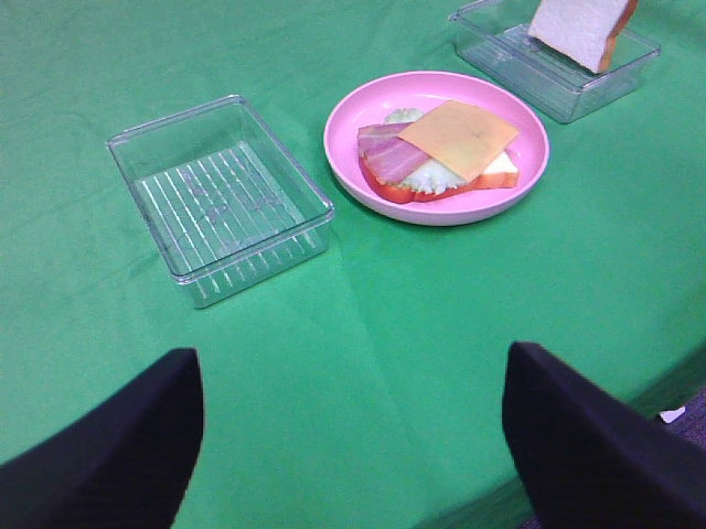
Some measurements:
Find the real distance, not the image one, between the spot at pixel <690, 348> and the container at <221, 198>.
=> about 40.3 centimeters
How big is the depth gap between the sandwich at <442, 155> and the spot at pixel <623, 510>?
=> about 42.5 centimeters
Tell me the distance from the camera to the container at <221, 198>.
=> about 51.0 centimeters
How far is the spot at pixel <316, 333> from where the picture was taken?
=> about 41.3 centimeters
